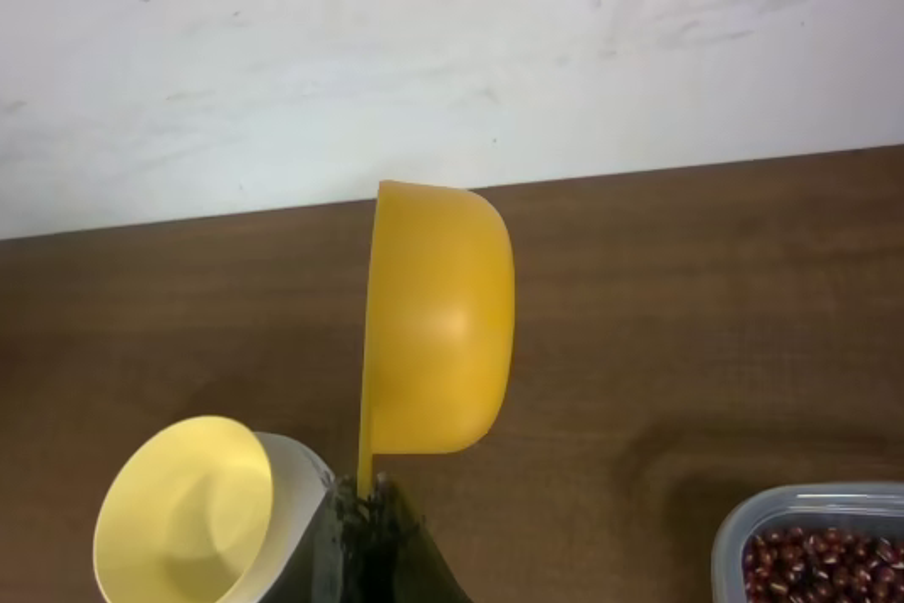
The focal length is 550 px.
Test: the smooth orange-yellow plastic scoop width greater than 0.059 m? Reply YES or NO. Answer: NO
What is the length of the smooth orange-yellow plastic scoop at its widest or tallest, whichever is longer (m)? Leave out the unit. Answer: 0.053
